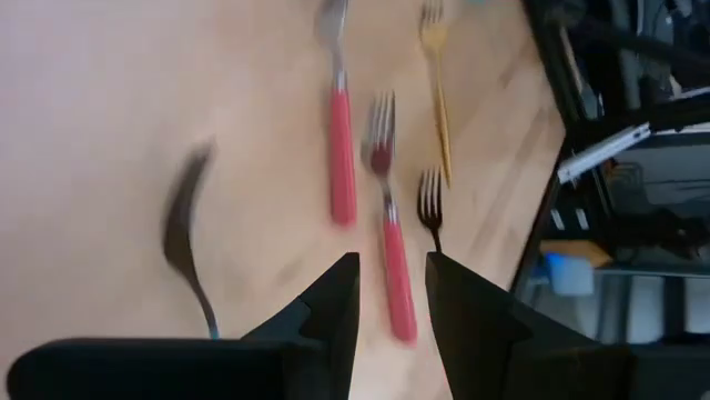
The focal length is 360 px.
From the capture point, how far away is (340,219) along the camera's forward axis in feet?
0.80

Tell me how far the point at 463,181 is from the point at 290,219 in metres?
0.21

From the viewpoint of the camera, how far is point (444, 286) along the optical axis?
0.09 metres

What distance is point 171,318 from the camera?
0.17m

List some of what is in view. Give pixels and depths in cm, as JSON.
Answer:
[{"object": "red fork", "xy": [389, 250], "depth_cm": 27.3}]

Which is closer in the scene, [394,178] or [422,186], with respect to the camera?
[394,178]

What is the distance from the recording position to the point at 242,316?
0.20 meters

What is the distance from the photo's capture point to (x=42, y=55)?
15.0 centimetres

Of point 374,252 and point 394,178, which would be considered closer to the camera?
point 374,252

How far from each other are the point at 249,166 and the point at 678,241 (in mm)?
783

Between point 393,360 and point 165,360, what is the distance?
0.27 metres

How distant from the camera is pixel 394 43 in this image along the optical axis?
1.042 ft

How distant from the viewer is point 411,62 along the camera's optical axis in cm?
33.1

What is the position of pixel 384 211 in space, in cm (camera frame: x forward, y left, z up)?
(27.6, -2.0, -0.6)

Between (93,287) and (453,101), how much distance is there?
339 millimetres

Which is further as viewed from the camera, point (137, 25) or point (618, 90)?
point (618, 90)

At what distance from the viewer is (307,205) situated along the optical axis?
0.770ft

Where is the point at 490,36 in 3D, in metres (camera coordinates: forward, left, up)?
(0.456, -0.169, 0.214)
